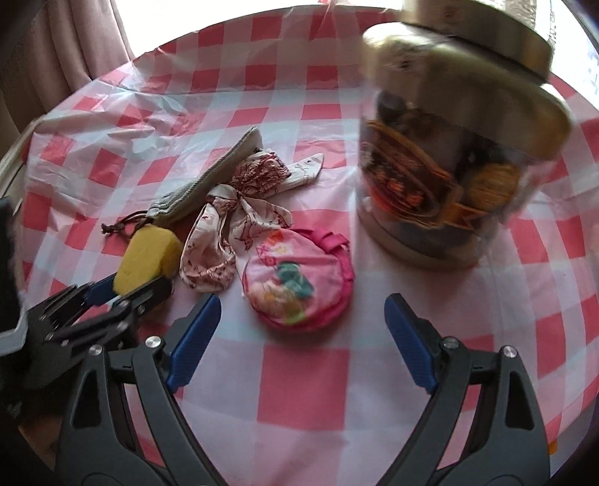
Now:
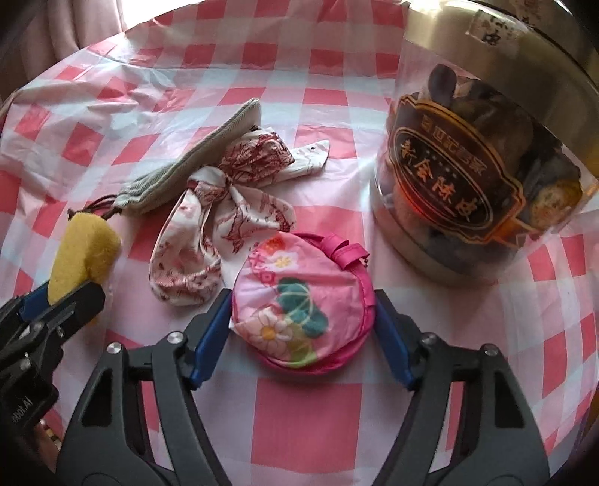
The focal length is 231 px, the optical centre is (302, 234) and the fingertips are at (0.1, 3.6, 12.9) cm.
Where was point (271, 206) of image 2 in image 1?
[274, 212]
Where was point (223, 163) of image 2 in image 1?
[233, 180]
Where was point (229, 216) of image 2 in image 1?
[241, 221]
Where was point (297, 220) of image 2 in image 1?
[294, 222]
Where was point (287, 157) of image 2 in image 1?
[284, 172]
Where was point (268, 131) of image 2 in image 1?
[267, 152]
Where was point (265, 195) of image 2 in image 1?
[268, 204]
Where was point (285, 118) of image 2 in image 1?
[286, 135]
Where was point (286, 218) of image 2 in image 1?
[286, 221]
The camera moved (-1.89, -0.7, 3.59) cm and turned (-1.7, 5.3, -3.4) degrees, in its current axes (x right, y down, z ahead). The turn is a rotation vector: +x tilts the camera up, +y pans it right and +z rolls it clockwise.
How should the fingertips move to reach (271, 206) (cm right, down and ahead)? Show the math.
In image 1: (274, 212)
Lens distortion: small
Corrected for the turn = (274, 212) rotated by (1.7, -5.3, 3.4) degrees = (253, 202)
Parallax in x = 253 - 271 = -18 px
Pixels from centre = 253 - 302 = -49 px
Depth = (focal length * move right - pixels from centre * move ahead) / parallax = (231 * (-1.89) - (-49) * 3.59) / (-18) = (-436.59 - (-175.91)) / (-18) = -260.68 / (-18) = 14.5 cm
Right of the camera = (x - centre x) * depth / focal length = (271 - 302) * 14.5 / 231 = -1.9 cm
Down from the camera = (y - centre y) * depth / focal length = (206 - 234) * 14.5 / 231 = -1.8 cm
Offset = (right, down, depth) - fingertips = (-1.9, -1.8, 14.5) - (0.1, 3.6, 12.9) = (-2.0, -5.4, 1.6) cm
Between the fingers? no
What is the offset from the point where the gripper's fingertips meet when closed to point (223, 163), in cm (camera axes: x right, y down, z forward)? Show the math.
In image 1: (233, 180)
Lens distortion: too large to triangulate
Estimated depth: about 13.6 cm
Right of the camera: about -5.1 cm
Down from the camera: about -4.5 cm
Offset = (right, down, depth) - fingertips = (-5.1, -4.5, 13.6) - (0.1, 3.6, 12.9) = (-5.2, -8.1, 0.7) cm
Between the fingers? no
